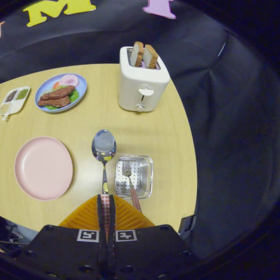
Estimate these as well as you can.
How far does the camera sit from the holder at (145,171)? In m, please. No need to be exact.
Answer:
0.33 m
Report the depth value at the spot at (155,136). In m, please. No need to be exact.
Answer:
0.40 m
Tell me how far it is between the spot at (13,197) and the spot at (30,135). In m, please. No need to be exact.
Answer:
0.27 m
In this image, is the spoon at (103,150) over 0.1 m away from the camera?
Answer:
yep
